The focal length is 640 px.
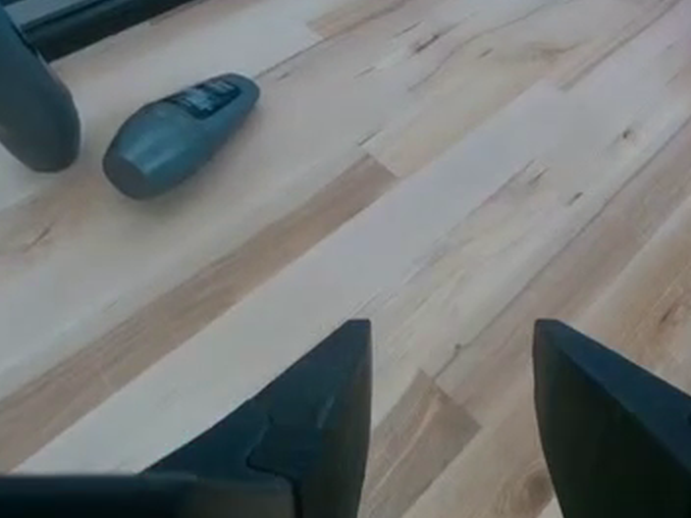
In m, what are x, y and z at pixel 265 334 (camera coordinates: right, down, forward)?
(-0.039, 0.038, 0.325)

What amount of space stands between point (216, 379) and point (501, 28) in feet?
1.12

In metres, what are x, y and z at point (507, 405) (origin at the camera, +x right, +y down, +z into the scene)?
(0.080, 0.071, 0.307)

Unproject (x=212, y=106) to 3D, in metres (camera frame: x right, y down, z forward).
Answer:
(-0.074, -0.086, 0.366)

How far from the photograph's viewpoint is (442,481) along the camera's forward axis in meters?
0.29

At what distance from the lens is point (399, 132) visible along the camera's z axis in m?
0.41

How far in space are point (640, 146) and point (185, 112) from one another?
0.29 metres

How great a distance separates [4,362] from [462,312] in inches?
8.78

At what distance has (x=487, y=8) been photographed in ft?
1.61

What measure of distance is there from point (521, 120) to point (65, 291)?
295mm

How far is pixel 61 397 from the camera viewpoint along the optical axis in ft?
1.00

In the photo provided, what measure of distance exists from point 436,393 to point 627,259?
145 mm

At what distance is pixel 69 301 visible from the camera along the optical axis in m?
0.33

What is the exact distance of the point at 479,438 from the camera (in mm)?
298

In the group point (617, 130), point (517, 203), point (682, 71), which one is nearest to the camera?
point (517, 203)

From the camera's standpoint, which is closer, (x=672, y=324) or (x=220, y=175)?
(x=672, y=324)

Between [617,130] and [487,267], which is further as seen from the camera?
[617,130]

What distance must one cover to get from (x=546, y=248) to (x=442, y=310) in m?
0.08

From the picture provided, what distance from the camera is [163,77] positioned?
429mm

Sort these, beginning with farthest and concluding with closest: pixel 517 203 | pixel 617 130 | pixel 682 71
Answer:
pixel 682 71 > pixel 617 130 > pixel 517 203

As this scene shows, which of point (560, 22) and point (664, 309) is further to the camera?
point (560, 22)

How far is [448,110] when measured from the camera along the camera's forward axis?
423 mm

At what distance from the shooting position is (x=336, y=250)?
0.36m
